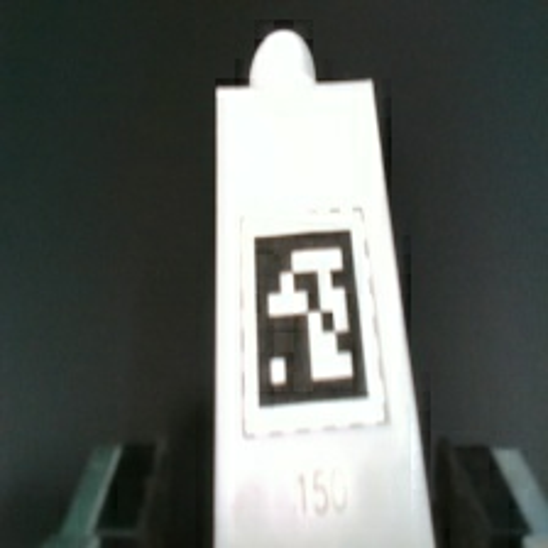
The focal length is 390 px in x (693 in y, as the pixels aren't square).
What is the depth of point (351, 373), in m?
0.070
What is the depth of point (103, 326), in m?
0.107
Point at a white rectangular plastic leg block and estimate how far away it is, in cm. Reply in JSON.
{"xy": [319, 444], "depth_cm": 6.7}
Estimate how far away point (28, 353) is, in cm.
10.5
